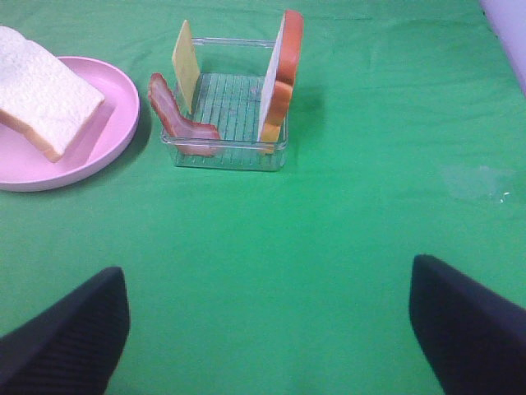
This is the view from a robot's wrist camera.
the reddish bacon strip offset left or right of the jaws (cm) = left: 8.6
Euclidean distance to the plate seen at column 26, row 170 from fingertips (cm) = 41.1
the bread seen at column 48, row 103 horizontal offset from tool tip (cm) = left: 22.1
